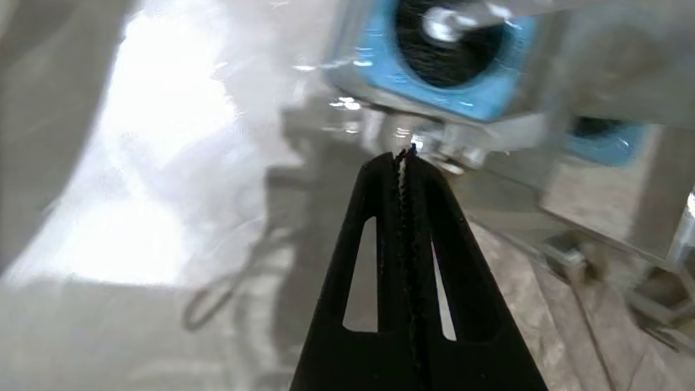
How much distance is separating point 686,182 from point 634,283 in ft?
0.153

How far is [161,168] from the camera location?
0.492 m

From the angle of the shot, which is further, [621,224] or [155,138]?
[155,138]

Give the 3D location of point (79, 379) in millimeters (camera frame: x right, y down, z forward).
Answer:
(-262, 180, 524)

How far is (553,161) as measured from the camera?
29.7 centimetres

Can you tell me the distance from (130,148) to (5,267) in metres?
0.161

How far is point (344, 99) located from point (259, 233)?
5.98 inches

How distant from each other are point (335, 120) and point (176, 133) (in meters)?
0.146

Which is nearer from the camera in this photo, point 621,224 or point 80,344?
point 621,224

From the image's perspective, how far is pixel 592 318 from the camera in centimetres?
58.0

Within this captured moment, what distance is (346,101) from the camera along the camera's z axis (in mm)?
509

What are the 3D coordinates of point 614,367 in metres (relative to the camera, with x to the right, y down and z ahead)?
(0.295, 0.190, 0.595)

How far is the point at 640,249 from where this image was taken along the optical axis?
0.225 metres

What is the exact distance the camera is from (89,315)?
20.40 inches

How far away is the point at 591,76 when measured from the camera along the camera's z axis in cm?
28.1

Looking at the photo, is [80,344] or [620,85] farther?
[80,344]

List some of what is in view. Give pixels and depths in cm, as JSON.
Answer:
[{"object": "toilet brush", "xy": [451, 22], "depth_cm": 32.5}]

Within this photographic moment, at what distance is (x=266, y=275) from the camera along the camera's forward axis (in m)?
0.535
